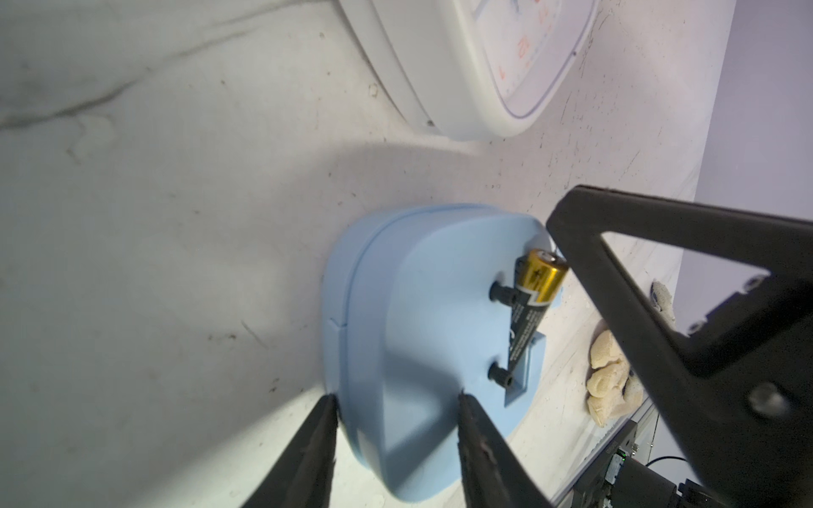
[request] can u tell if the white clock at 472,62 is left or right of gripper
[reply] right
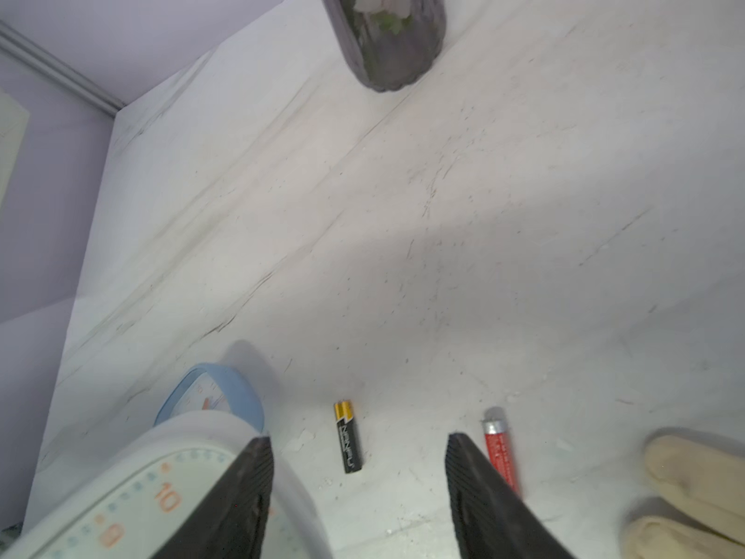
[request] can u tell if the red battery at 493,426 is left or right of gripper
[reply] right
